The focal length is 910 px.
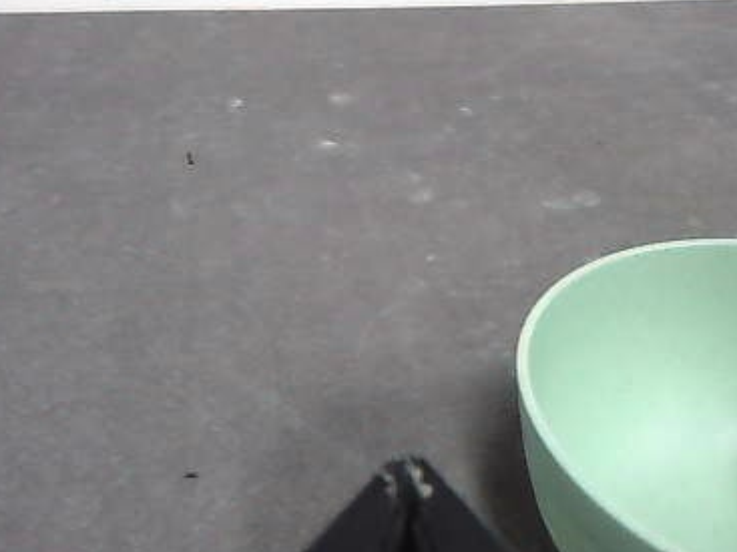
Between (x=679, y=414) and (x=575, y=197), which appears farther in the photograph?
(x=575, y=197)

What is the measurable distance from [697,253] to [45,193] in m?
0.324

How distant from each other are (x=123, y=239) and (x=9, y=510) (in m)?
0.168

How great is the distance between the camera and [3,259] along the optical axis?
0.412 meters

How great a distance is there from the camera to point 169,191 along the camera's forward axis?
18.58 inches

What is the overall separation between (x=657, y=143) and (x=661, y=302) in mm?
277

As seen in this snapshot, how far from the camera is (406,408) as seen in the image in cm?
32.8

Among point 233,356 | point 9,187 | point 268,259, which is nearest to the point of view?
point 233,356

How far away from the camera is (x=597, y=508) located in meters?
0.195

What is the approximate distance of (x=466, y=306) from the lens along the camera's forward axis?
0.386 m

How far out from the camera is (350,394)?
33.4 centimetres

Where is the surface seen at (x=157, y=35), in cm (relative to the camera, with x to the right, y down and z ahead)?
(-15.6, -17.9, 69.3)

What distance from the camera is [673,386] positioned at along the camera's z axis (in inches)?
11.49

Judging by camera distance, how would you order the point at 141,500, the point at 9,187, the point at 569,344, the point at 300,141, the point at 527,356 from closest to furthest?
the point at 527,356 < the point at 569,344 < the point at 141,500 < the point at 9,187 < the point at 300,141

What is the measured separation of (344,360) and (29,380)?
115mm

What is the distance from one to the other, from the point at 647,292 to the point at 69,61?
48.1cm

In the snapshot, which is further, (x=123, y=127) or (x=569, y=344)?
(x=123, y=127)

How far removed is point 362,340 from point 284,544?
0.354ft

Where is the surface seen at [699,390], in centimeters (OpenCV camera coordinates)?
(10.9, 3.8, 29.4)

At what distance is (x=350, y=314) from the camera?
1.242ft

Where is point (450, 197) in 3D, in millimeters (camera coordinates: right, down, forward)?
(43, -41, 472)

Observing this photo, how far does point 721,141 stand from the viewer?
0.541 m
